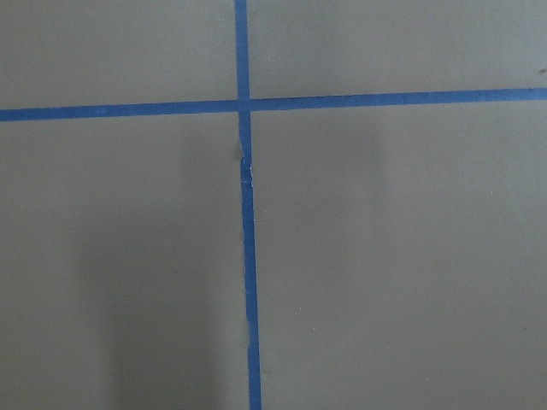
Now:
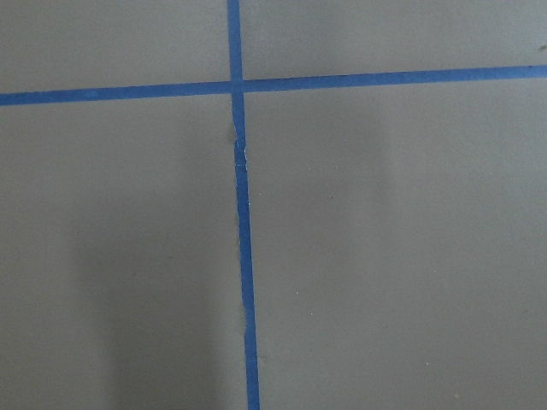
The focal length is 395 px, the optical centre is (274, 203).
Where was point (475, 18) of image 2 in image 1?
[477, 41]
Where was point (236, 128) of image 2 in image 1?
[242, 146]
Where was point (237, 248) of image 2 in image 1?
[241, 263]
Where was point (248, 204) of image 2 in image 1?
[253, 220]
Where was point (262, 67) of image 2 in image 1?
[269, 87]
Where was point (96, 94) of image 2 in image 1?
[105, 111]
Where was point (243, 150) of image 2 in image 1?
[249, 167]
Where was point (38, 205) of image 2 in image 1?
[46, 219]
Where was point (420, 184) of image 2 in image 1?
[421, 203]
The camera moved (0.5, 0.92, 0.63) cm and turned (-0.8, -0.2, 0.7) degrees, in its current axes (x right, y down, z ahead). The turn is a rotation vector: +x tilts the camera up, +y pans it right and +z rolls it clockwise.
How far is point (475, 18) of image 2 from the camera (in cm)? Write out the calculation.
Match in image 1: (477, 41)
Lens distortion: small
Corrected for the turn = (477, 41) rotated by (0.8, 0.2, -0.7) degrees = (478, 32)
Parallax in y = 32 - 18 = 14 px
Pixels from centre = 32 - 203 = -171 px
Depth = (focal length * move down - pixels from centre * move ahead) / parallax = (395 * 0.92 - (-171) * 0.63) / 14 = (363.4 - (-107.73)) / 14 = 471.13 / 14 = 33.7 cm
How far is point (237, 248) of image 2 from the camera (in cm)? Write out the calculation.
Match in image 1: (241, 263)
Lens distortion: small
Corrected for the turn = (241, 263) rotated by (0.8, 0.2, -0.7) degrees = (243, 258)
Parallax in y = 258 - 248 = 10 px
Pixels from centre = 258 - 203 = 55 px
Depth = (focal length * move down - pixels from centre * move ahead) / parallax = (395 * 0.92 - 55 * 0.63) / 10 = (363.4 - 34.65) / 10 = 328.75 / 10 = 32.9 cm
